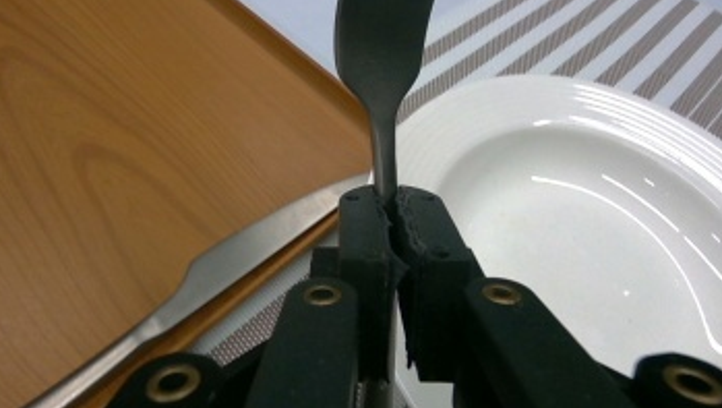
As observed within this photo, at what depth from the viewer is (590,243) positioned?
0.220 meters

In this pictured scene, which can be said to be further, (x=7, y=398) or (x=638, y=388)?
(x=7, y=398)

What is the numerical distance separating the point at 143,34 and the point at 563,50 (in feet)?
0.895

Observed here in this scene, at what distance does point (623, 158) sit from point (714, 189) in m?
0.042

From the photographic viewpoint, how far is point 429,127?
8.32 inches

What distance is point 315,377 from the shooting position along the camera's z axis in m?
0.054

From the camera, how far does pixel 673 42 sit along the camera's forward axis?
1.079ft

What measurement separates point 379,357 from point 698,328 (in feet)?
0.619

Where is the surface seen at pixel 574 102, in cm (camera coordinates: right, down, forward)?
(11.1, -5.3, 23.6)

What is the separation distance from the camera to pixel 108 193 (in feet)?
0.674

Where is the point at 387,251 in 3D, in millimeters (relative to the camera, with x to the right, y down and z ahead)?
(5, 8, 80)

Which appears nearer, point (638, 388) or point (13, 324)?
point (638, 388)

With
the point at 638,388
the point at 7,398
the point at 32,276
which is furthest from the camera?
the point at 32,276

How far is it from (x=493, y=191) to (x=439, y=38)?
12.9 cm

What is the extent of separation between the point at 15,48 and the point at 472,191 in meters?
0.263

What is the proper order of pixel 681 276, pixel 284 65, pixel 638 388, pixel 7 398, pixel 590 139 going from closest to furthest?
pixel 638 388, pixel 7 398, pixel 681 276, pixel 590 139, pixel 284 65

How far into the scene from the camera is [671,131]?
232mm

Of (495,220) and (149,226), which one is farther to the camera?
(495,220)

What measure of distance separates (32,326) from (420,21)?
0.601 feet

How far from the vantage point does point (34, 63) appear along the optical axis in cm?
24.1

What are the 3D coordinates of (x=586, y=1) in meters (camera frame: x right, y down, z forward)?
(0.172, -0.155, 0.343)

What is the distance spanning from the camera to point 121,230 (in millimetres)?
197

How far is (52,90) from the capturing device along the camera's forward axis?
233mm
